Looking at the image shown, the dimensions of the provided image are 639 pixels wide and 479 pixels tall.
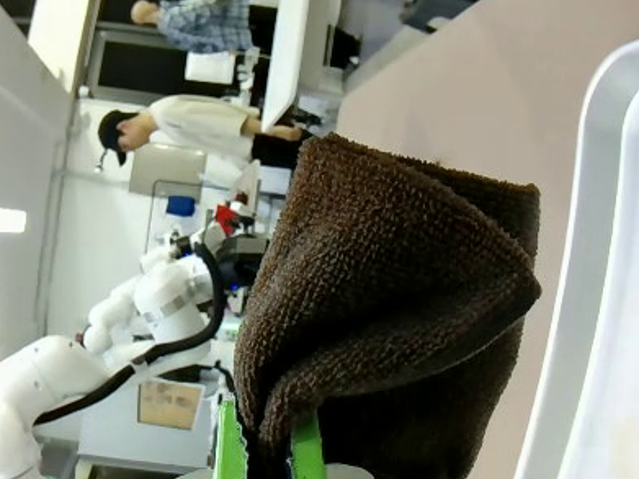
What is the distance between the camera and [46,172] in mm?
4641

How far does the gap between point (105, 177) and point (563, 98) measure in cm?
500.2

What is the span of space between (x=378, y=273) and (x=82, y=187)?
524.2 centimetres

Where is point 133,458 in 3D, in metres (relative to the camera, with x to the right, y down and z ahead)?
(-1.599, 1.922, 4.807)

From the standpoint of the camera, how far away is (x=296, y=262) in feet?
0.436

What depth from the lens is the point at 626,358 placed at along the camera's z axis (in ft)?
1.020

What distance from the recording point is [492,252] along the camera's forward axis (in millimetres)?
134

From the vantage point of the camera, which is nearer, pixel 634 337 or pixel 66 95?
pixel 634 337

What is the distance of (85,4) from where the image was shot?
4.403m

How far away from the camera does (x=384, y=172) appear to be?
0.131 m

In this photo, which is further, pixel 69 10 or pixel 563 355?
pixel 69 10

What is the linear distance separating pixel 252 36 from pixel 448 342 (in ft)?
13.423

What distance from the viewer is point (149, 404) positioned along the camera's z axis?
303.8 cm

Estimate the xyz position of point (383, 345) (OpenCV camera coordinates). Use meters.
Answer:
(0.014, 0.023, 0.129)

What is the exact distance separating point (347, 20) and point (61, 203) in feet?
9.524

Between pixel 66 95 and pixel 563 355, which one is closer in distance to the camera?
pixel 563 355

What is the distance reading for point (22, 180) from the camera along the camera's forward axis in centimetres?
409.0

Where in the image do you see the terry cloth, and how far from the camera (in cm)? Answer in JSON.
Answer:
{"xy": [393, 278], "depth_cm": 13.2}
